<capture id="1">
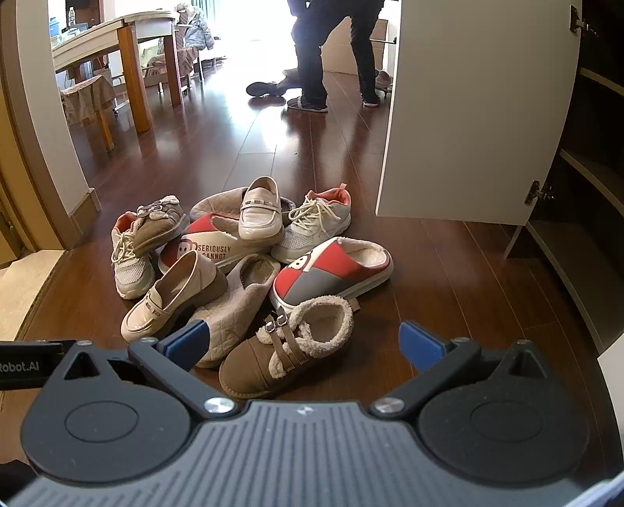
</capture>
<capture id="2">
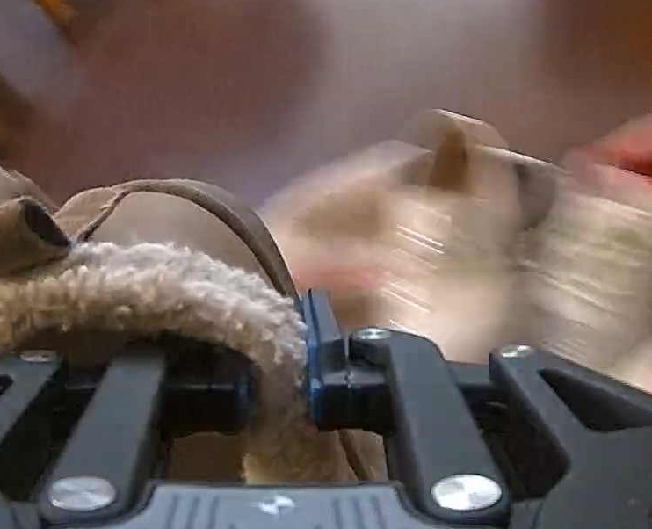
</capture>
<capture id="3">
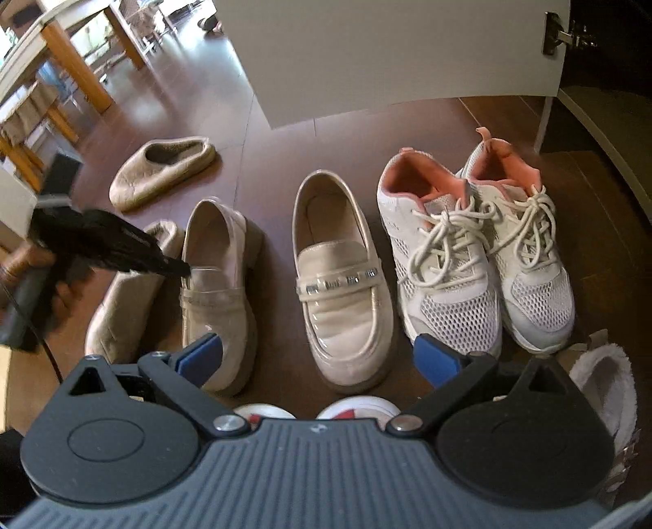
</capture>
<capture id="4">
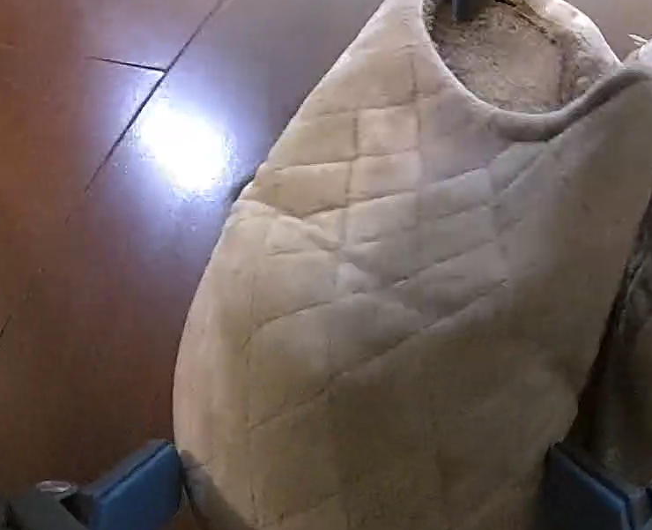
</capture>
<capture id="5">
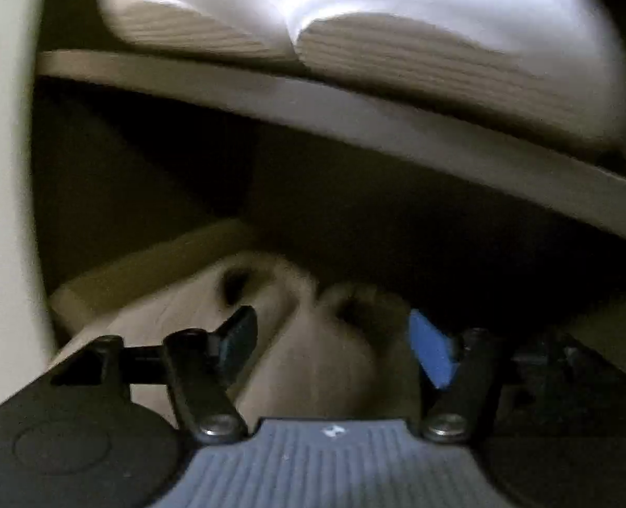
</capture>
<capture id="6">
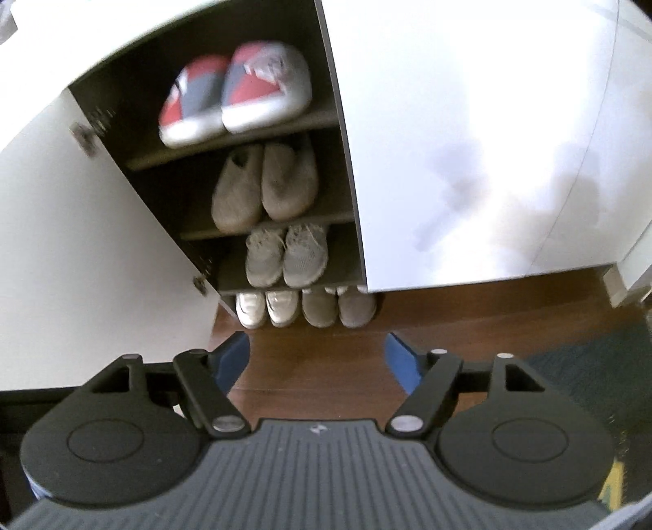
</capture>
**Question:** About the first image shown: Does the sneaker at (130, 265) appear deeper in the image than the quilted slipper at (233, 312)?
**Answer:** yes

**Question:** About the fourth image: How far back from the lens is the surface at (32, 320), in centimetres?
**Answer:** approximately 21.4cm

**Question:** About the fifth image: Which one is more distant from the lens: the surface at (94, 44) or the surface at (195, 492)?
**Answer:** the surface at (94, 44)

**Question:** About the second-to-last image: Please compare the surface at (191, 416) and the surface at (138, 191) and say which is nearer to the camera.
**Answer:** the surface at (191, 416)

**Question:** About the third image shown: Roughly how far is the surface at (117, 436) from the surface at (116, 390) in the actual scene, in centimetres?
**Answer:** approximately 2.2cm

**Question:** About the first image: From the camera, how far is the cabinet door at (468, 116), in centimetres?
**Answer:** approximately 41.8cm

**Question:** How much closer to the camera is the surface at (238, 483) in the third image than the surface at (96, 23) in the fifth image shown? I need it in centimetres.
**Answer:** 21.0cm

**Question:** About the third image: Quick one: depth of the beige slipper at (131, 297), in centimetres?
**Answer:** approximately 36.3cm

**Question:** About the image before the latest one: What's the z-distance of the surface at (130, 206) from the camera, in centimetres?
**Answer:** approximately 38.2cm

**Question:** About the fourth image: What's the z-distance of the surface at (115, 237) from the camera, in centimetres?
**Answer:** approximately 23.2cm

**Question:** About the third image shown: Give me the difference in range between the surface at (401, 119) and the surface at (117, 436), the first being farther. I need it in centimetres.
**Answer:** approximately 42.1cm

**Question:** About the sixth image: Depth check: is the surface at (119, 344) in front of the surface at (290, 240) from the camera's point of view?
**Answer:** yes

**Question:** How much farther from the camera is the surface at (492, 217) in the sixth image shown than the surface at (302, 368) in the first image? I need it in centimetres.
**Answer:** 7.9cm

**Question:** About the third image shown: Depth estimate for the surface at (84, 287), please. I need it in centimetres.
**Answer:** approximately 47.5cm

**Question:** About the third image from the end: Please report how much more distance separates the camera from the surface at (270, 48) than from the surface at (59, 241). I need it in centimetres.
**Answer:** approximately 5.7cm

